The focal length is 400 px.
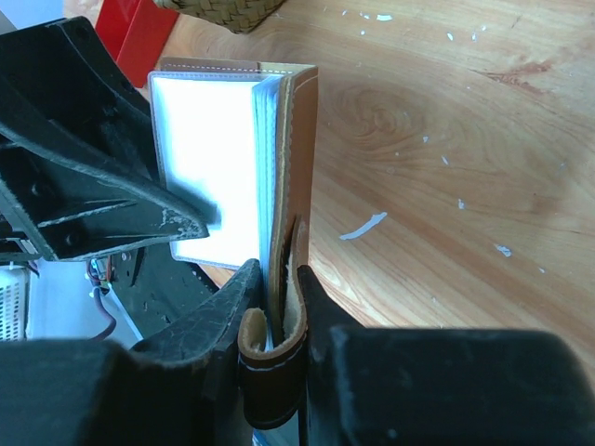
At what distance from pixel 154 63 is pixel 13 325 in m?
0.717

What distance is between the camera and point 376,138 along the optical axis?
0.205 meters

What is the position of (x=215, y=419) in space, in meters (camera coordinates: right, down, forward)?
(-0.013, 0.031, 0.063)

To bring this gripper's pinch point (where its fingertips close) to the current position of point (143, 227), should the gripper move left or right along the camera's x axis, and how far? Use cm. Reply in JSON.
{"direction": "left", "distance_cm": 6.4}

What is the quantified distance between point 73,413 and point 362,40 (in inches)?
8.43

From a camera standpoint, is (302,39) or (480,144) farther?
(302,39)

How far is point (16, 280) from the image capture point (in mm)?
748

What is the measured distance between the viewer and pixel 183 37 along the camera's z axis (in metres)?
0.326

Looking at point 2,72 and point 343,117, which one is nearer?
point 2,72

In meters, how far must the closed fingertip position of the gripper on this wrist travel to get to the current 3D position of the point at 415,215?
0.081

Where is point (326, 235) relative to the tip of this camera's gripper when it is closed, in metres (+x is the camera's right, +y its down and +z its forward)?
(0.024, -0.010, 0.084)

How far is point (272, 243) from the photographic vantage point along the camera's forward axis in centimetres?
12.4

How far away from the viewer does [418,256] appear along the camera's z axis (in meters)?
0.194

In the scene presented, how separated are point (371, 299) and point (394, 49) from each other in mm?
128

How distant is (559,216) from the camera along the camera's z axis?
0.497 ft

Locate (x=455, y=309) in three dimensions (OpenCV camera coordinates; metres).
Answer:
(0.072, 0.040, 0.183)

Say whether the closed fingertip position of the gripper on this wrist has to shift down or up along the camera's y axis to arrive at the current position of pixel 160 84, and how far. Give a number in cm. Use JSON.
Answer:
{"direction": "up", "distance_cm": 7.2}

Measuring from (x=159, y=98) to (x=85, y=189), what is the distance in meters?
0.058

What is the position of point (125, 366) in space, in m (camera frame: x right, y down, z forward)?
(-0.017, 0.014, 0.039)

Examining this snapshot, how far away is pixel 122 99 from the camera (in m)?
0.209

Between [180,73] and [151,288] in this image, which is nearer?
[180,73]

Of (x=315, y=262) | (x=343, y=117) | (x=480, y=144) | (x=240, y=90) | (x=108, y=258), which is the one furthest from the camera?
(x=108, y=258)

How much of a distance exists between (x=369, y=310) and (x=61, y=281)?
57.1cm

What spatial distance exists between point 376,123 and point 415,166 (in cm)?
3.2

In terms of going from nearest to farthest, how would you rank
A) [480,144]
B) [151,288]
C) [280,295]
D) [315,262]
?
[280,295], [480,144], [315,262], [151,288]

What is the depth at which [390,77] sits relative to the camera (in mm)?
197

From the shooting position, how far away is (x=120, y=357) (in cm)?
3.8
